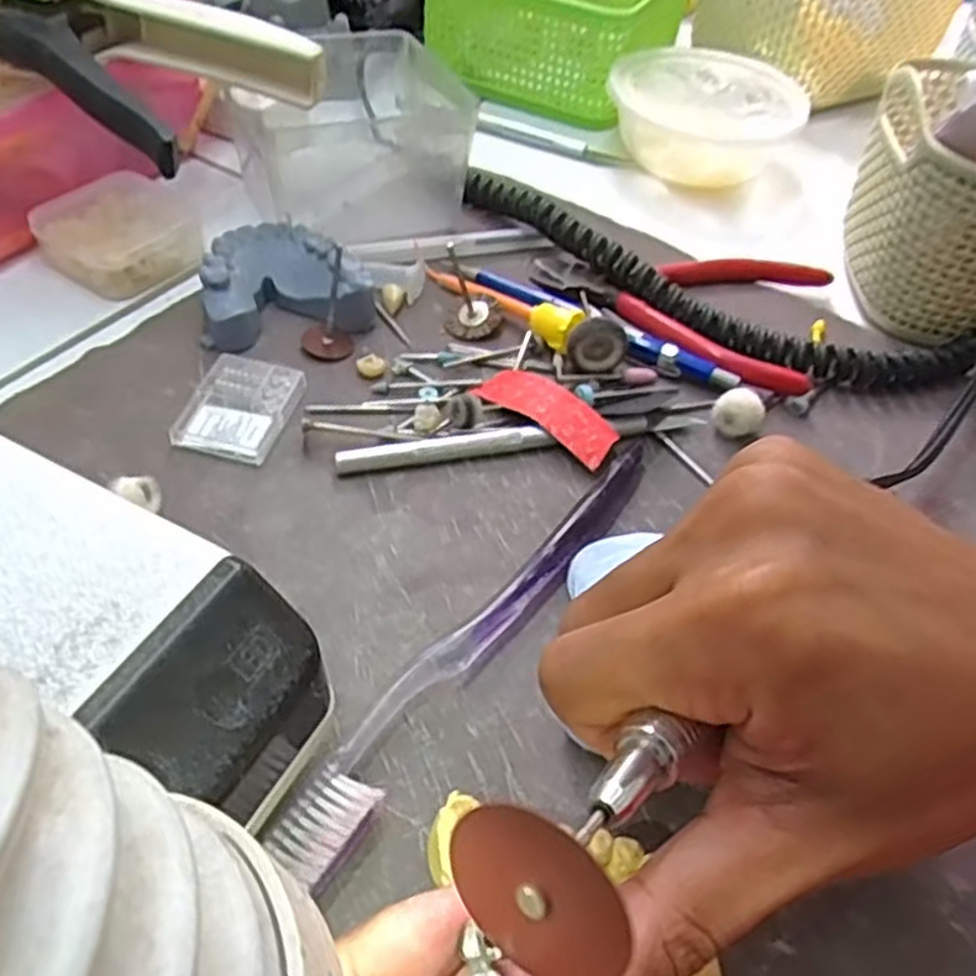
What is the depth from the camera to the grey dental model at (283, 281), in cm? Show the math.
Opposite edges: (201, 287), (375, 287)
Physical size across the view: about 7.1 cm
Size in the image = 375 - 201 = 174 px
Focal length: about 850 px
Depth = focal length * physical size / size in the image = 850 * 7.1 / 174 = 34.7 cm
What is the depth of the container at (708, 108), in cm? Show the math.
Opposite edges: (615, 111), (810, 111)
Physical size across the view: about 10.8 cm
Size in the image = 810 - 615 = 195 px
Depth = focal length * physical size / size in the image = 850 * 10.8 / 195 = 47.1 cm
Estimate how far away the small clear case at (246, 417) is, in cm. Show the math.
Opposite edges: (170, 443), (303, 371)
Physical size across the view: about 5.5 cm
Size in the image = sqrt((303 - 170)^2 + (443 - 371)^2) = 151 px
Depth = focal length * physical size / size in the image = 850 * 5.5 / 151 = 31.0 cm
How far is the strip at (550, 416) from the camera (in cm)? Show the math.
Opposite edges: (494, 375), (610, 450)
Physical size across the view: about 5.2 cm
Size in the image = sqrt((610 - 494)^2 + (450 - 375)^2) = 138 px
Depth = focal length * physical size / size in the image = 850 * 5.2 / 138 = 32.0 cm
